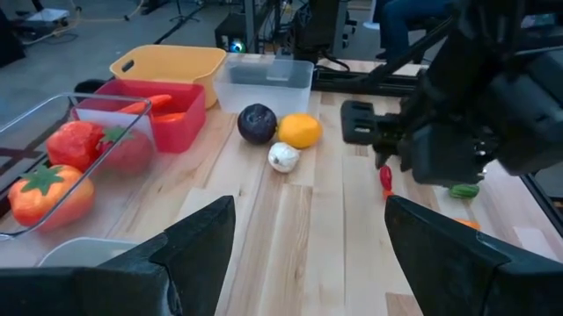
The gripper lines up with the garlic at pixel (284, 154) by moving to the left.
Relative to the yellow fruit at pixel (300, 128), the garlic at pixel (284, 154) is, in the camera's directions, 3 cm to the left, 4 cm down and 4 cm back.
